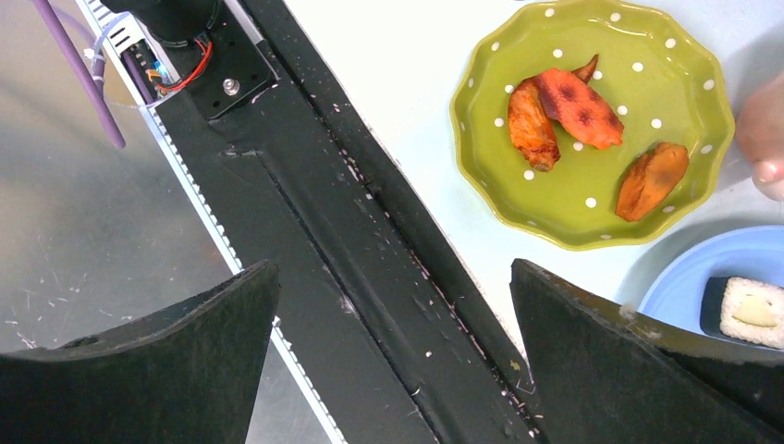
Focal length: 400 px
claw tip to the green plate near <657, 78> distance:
28.0 cm
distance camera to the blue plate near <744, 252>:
27.3 cm
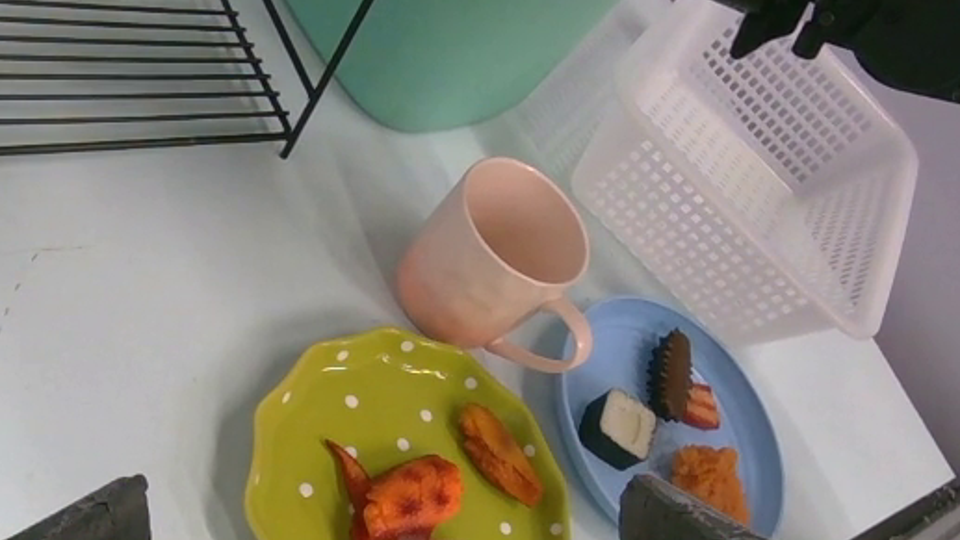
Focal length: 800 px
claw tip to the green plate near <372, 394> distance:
29.9 cm
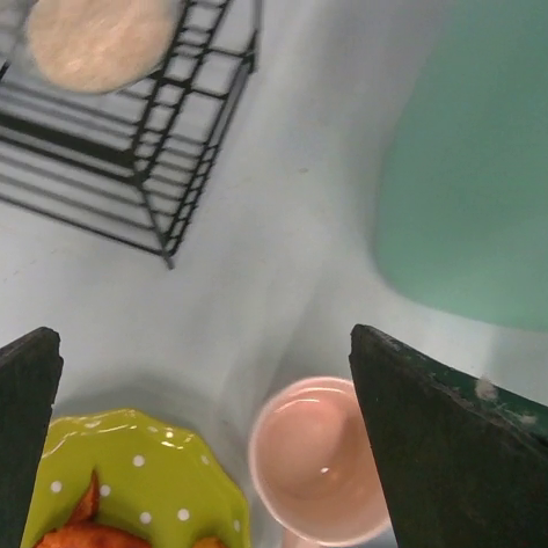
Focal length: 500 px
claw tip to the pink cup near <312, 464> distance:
24.2 cm
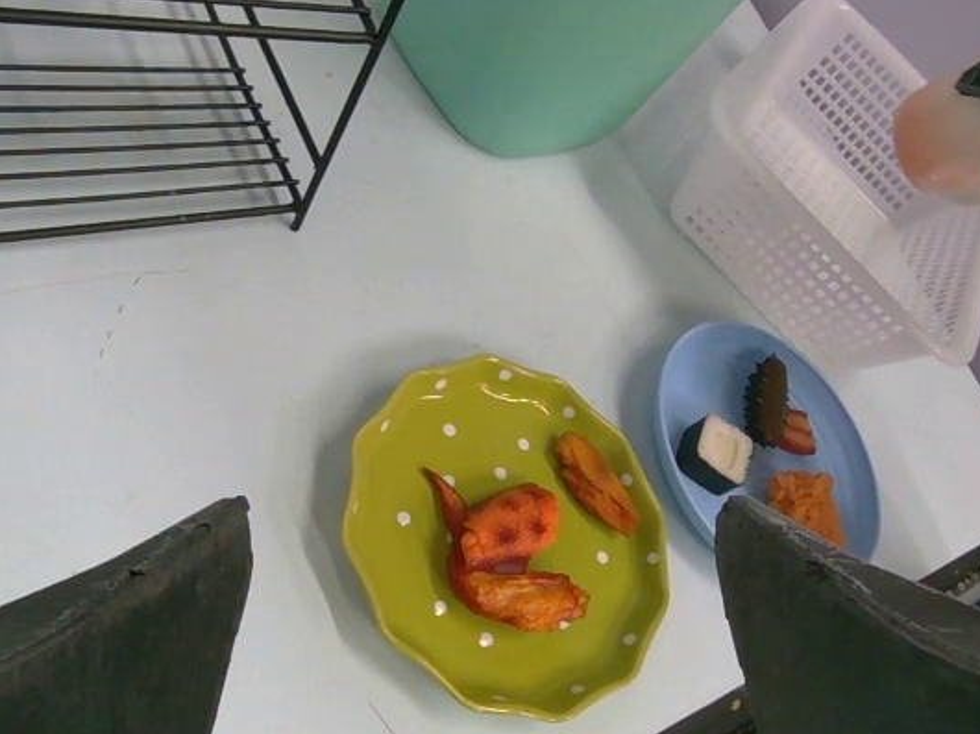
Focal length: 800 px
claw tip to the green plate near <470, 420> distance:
30.1 cm
